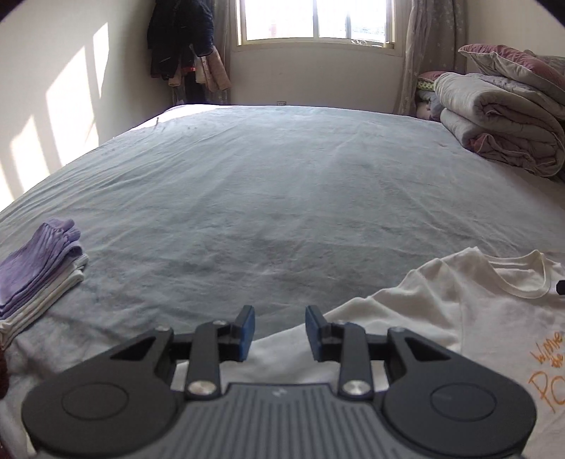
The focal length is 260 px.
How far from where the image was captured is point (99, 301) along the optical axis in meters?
0.242

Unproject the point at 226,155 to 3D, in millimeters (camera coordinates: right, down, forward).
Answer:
(-123, -220, 593)

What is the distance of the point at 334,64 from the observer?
185.1 cm

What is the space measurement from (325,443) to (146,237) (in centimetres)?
35.6

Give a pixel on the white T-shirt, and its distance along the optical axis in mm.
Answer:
(459, 311), 215 mm

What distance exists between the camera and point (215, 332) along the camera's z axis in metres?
0.093

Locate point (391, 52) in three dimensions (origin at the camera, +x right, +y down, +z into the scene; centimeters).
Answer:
(97.4, -168.9, 164.6)

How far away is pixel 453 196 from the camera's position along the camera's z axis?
1.405 ft

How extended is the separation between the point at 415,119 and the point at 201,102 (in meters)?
1.877

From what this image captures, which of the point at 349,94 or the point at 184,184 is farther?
the point at 349,94

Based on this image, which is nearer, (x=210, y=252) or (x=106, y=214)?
(x=210, y=252)

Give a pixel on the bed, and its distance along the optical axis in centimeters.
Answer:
[283,184], 45.4 centimeters

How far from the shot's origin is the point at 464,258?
26.9 centimetres

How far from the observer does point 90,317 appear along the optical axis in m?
0.221

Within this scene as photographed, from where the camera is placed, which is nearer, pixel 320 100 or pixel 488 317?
pixel 488 317

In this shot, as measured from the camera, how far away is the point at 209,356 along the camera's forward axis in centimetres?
7.5

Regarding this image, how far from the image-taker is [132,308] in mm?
237

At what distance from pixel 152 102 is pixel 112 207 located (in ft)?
6.865

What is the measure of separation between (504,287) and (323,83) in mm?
2304
